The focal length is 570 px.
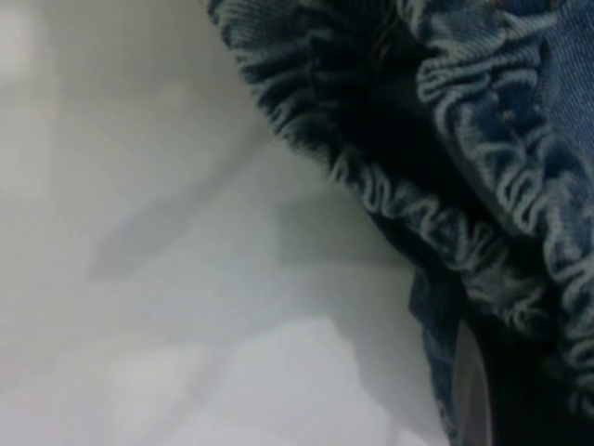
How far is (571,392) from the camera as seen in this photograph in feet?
0.319

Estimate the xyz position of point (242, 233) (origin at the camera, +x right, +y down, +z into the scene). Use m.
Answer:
(-0.017, 0.001, 0.161)

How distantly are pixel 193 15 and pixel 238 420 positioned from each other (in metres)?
0.120

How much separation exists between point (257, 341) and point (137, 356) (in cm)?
3.5

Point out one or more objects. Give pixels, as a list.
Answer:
- gathered band (483,121)

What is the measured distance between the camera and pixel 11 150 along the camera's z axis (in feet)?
0.448

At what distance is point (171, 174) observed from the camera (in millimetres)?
150

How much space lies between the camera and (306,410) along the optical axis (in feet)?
0.611

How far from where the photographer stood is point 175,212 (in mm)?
154

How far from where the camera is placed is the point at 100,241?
0.150 meters

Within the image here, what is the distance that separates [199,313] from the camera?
0.165 metres

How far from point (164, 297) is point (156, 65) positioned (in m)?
0.063

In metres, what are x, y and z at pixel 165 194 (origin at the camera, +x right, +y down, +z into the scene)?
(-0.037, -0.009, 0.151)

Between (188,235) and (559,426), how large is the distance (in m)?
0.103

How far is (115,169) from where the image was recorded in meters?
0.146
